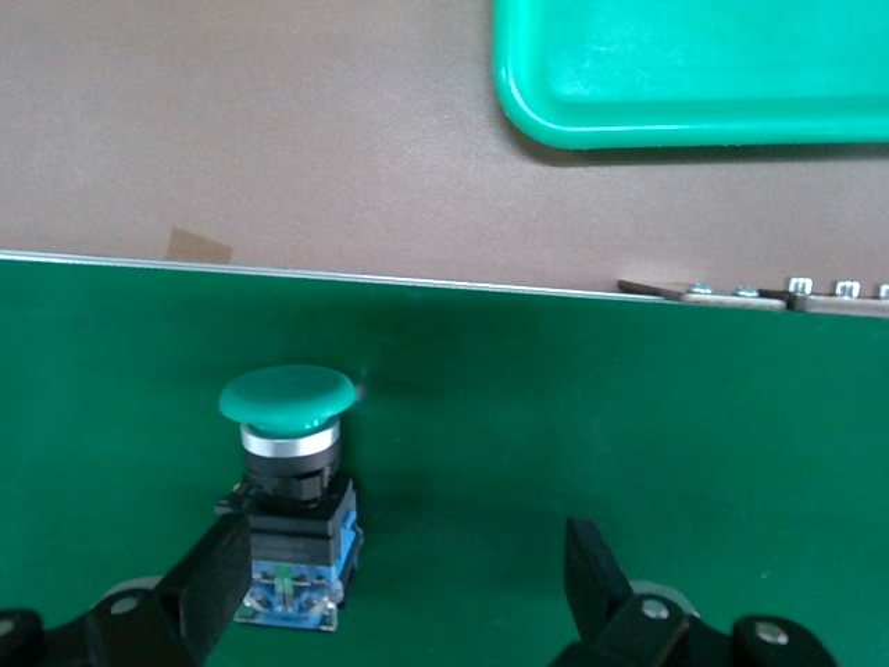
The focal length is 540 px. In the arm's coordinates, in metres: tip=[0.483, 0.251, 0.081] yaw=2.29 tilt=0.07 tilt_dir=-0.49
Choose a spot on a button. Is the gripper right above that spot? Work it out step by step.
Button: at (289, 487)
Going straight down, the gripper lands at: (418, 505)
Gap right in the image ≈ -0.035 m
Gap up in the image ≈ 0.016 m
Image right, in the arm's axes = (cos(yaw), sin(yaw)) = (cos(2.29), sin(2.29)) = (-0.659, 0.752)
Image up, in the arm's axes = (-sin(yaw), cos(yaw)) = (-0.752, -0.659)
Move = gap right * image right + gap up * image up = -0.035 * (-0.659, 0.752) + 0.016 * (-0.752, -0.659) = (0.011, -0.037) m
Target = tip + move = (0.483, 0.251) + (0.011, -0.037) = (0.494, 0.214) m
Distance to move = sqrt(0.011^2 + (-0.037)^2) = 0.039 m
Lined up (within 0.02 m)? 0.039 >= 0.02, so no
